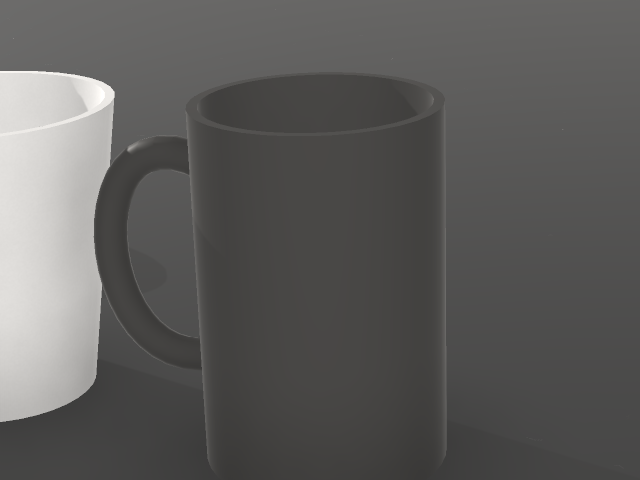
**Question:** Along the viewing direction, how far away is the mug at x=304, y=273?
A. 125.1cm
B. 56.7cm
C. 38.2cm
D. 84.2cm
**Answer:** C

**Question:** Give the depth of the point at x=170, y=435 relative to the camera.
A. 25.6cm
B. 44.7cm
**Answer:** B

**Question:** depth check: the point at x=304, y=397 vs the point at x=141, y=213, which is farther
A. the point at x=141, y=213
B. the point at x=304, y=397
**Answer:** A

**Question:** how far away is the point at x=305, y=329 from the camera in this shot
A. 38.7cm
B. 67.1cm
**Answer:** A

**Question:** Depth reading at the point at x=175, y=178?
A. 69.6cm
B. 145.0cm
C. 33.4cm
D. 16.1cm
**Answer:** A

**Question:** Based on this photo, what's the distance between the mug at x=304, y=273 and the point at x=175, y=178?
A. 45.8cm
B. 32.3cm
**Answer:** B

